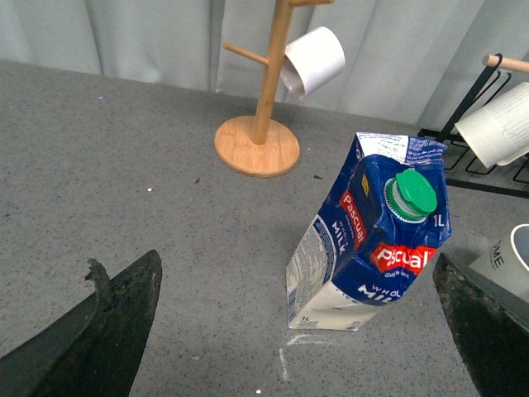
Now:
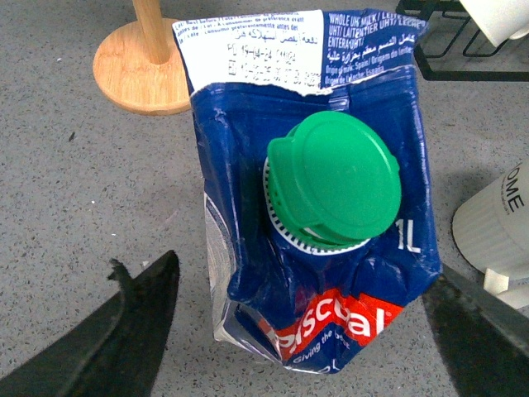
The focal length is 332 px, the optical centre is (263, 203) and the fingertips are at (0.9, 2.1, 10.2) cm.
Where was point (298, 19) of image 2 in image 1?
[400, 137]
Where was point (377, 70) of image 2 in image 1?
[427, 159]
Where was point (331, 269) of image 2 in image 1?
[407, 231]
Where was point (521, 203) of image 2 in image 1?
[502, 261]
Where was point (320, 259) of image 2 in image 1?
[405, 224]
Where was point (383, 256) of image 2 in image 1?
[428, 229]
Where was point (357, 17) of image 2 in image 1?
[420, 140]
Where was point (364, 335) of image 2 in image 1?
[417, 267]
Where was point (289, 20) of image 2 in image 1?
[397, 137]
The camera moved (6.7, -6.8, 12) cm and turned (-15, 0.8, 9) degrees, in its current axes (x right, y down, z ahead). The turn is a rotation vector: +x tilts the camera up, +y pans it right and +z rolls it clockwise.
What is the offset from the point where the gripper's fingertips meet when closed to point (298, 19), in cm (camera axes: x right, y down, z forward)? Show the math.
Same point in image 1: (400, 137)
Lens distortion: small
Without the rotation = (400, 137) rotated by (15, -0.8, -9) degrees = (388, 17)
Parallax in x = 388 - 298 = 90 px
Pixels from centre = 388 - 263 = 125 px
Depth = (focal length × move right - pixels from centre × move ahead) / parallax = (332 × 6.7 - 125 × 12) / 90 = (2224.4 - 1500) / 90 = 724.4 / 90 = 8.0 cm
Right of the camera = (x - centre x) × depth / focal length = (298 - 263) × 8.0 / 332 = 0.8 cm
Down from the camera = (y - centre y) × depth / focal length = (19 - 203) × 8.0 / 332 = -4.4 cm
Offset = (right, down, depth) - fingertips = (0.8, -4.4, 8.0) - (0.9, 2.1, 10.2) = (-0.1, -6.5, -2.2) cm
Between the fingers? no
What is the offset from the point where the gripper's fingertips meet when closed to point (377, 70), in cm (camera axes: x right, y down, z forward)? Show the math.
Same point in image 1: (427, 159)
Lens distortion: small
Without the rotation = (427, 159) rotated by (15, -0.8, -9) degrees = (418, 38)
Parallax in x = 418 - 377 = 41 px
Pixels from centre = 418 - 263 = 155 px
Depth = (focal length × move right - pixels from centre × move ahead) / parallax = (332 × 6.7 - 155 × 12) / 41 = (2224.4 - 1860) / 41 = 364.4 / 41 = 8.9 cm
Right of the camera = (x - centre x) × depth / focal length = (377 - 263) × 8.9 / 332 = 3.1 cm
Down from the camera = (y - centre y) × depth / focal length = (70 - 203) × 8.9 / 332 = -3.6 cm
Offset = (right, down, depth) - fingertips = (3.1, -3.6, 8.9) - (0.9, 2.1, 10.2) = (2.2, -5.7, -1.3) cm
Between the fingers? no
